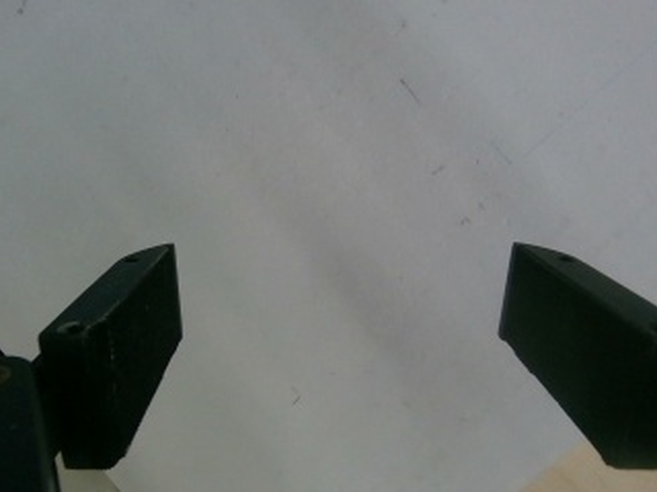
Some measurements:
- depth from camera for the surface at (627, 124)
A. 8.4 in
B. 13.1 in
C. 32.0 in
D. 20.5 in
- A.
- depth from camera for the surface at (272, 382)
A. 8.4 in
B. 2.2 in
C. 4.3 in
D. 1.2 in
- A.
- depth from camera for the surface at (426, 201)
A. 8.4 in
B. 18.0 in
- A.
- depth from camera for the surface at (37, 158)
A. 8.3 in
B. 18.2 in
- A.
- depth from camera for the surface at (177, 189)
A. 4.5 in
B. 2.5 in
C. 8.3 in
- C.
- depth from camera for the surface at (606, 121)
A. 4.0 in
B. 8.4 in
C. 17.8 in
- B.
